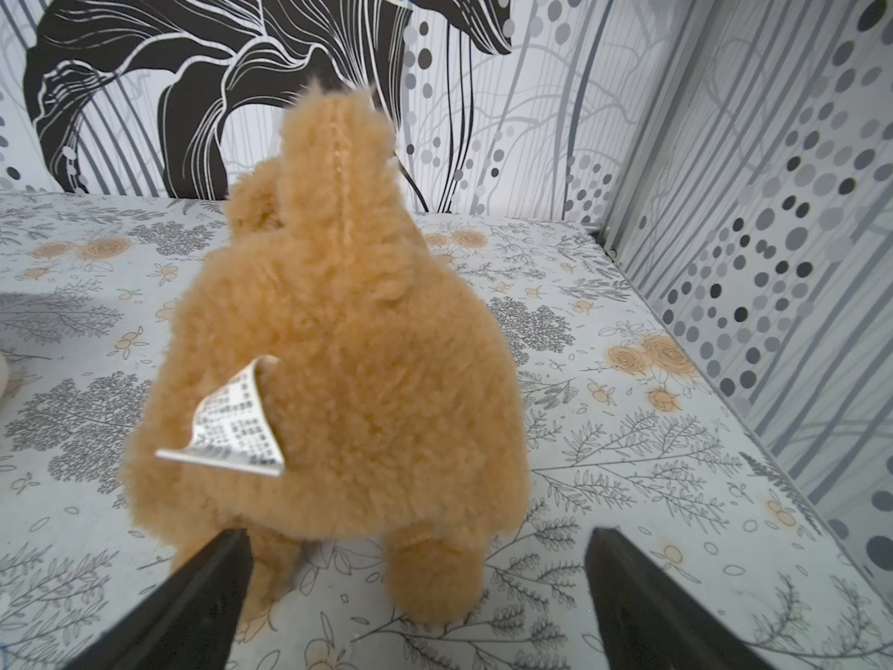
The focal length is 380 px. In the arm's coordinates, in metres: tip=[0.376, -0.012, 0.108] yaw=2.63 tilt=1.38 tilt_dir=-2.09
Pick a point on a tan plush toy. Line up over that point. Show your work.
Tan plush toy: at (351, 377)
Going straight down, the gripper lands at: (402, 665)
Error right in the image ≈ -0.020 m
Error up in the image ≈ 0.021 m
Image right, in the arm's axes = (cos(yaw), sin(yaw)) = (cos(2.63), sin(2.63)) = (-0.872, 0.490)
Image up, in the arm's axes = (-sin(yaw), cos(yaw)) = (-0.490, -0.872)
Move = error right × image right + error up × image up = -0.020 × (-0.872, 0.490) + 0.021 × (-0.490, -0.872) = (0.007, -0.028) m
Target = tip + move = (0.376, -0.012) + (0.007, -0.028) = (0.383, -0.040) m
Distance to move = √(0.007² + (-0.028)²) = 0.029 m
Lined up before moving (within 0.02 m)? 0.029 ≥ 0.02, so no
